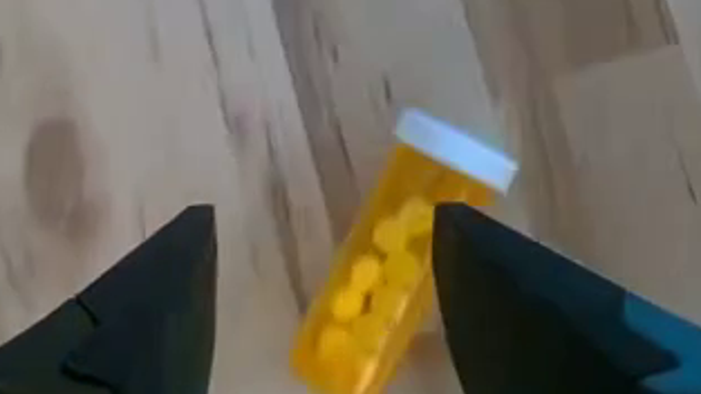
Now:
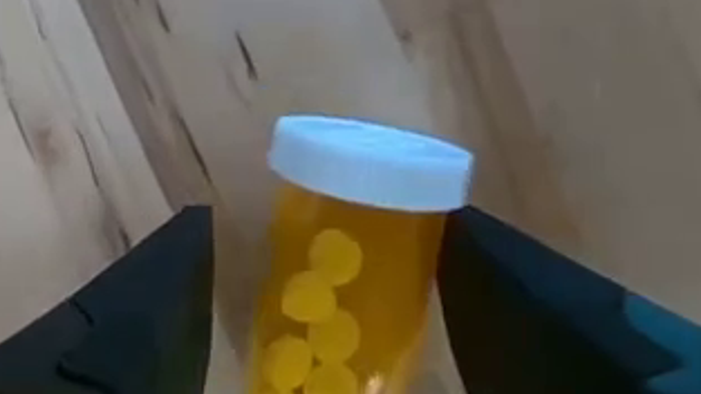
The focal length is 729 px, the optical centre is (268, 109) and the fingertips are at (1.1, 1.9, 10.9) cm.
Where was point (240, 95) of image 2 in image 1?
[379, 112]
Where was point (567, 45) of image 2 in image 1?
[600, 115]
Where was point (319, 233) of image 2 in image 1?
[409, 197]
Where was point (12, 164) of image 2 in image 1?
[213, 136]
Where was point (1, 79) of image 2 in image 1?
[216, 79]
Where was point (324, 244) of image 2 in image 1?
[411, 205]
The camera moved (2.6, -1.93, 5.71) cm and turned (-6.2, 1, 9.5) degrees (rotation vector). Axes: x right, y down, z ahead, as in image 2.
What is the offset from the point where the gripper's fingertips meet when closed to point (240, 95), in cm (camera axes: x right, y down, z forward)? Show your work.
In image 1: (379, 112)
Lens distortion: small
Without the rotation = (379, 112) rotated by (6.2, -1, -9.5) degrees = (359, 16)
Parallax in x = 359 − 240 = 119 px
Pixels from centre = 359 − 268 = 91 px
Depth = (focal length × move right − pixels from centre × move ahead) ÷ parallax = (729 × 2.6 − 91 × 5.71) ÷ 119 = (1895.4 − 519.61) ÷ 119 = 1375.79 ÷ 119 = 11.6 cm
Right of the camera = (x − centre x) × depth ÷ focal length = (240 − 268) × 11.6 ÷ 729 = -0.4 cm
Down from the camera = (y − centre y) × depth ÷ focal length = (95 − 109) × 11.6 ÷ 729 = -0.2 cm
Offset = (right, down, depth) − fingertips = (-0.4, -0.2, 11.6) − (1.1, 1.9, 10.9) = (-1.5, -2.1, 0.7) cm
Would the fingertips close on that exact spot? maybe
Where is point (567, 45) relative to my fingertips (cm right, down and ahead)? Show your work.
In image 1: (600, 115)
Lens distortion: small
Without the rotation = (600, 115) rotated by (6.2, -1, -9.5) degrees = (578, -18)
Parallax in y = -18 − 45 = -63 px
Pixels from centre = -18 − 109 = -127 px
Depth = (focal length × move down − pixels from centre × move ahead) ÷ parallax = (729 × (-1.93) − (-127) × 5.71) ÷ (-63) = (-1406.97 − (-725.17)) ÷ (-63) = -681.8 ÷ (-63) = 10.8 cm
Right of the camera = (x − centre x) × depth ÷ focal length = (567 − 268) × 10.8 ÷ 729 = 4.4 cm
Down from the camera = (y − centre y) × depth ÷ focal length = (45 − 109) × 10.8 ÷ 729 = -0.9 cm
Offset = (right, down, depth) − fingertips = (4.4, -0.9, 10.8) − (1.1, 1.9, 10.9) = (3.3, -2.8, -0.1) cm
Would the fingertips close on that exact spot? no
